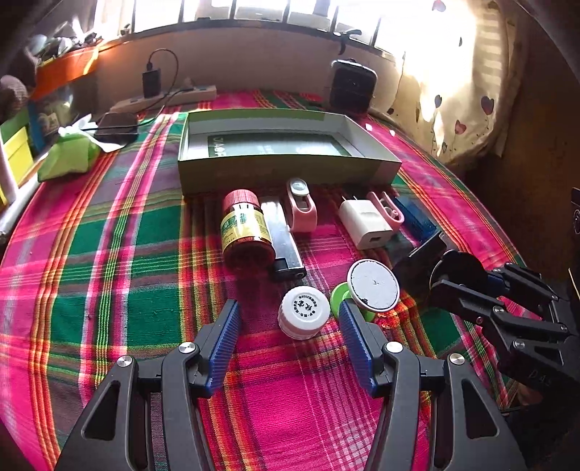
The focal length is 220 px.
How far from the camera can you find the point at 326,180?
0.22 meters

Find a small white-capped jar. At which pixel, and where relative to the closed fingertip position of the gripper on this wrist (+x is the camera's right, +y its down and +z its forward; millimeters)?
(304, 316), offset (8, 2, -17)

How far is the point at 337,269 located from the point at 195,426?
0.14 m

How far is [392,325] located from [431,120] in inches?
26.40

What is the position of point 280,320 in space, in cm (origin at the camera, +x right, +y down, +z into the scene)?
(-0.5, 4.1, 11.9)

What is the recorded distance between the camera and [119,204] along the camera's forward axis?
16.4 cm

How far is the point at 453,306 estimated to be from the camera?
4.15 inches

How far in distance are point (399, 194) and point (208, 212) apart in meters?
0.21

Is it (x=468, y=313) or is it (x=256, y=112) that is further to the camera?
(x=256, y=112)

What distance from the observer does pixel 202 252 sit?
0.488 feet

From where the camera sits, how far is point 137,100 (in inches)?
13.03

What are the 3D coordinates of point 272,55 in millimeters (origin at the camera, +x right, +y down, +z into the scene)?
(-46, -514, 438)

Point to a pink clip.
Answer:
[301, 204]

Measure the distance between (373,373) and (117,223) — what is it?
8.17 inches

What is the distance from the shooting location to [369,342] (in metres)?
0.08

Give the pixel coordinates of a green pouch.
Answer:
(69, 155)

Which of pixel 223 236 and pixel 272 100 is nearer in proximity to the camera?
pixel 223 236

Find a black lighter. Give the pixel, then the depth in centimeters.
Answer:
(284, 241), 15.5 centimeters

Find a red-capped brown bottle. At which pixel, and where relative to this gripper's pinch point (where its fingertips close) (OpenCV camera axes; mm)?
(244, 230), offset (-25, -44, -4)

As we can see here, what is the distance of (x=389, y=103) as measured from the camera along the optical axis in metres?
0.56

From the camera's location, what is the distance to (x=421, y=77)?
17.83 inches

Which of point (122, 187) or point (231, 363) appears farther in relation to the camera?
point (122, 187)

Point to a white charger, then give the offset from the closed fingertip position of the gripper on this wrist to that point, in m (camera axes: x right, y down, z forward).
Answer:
(366, 224), offset (0.059, -0.051, 0.034)
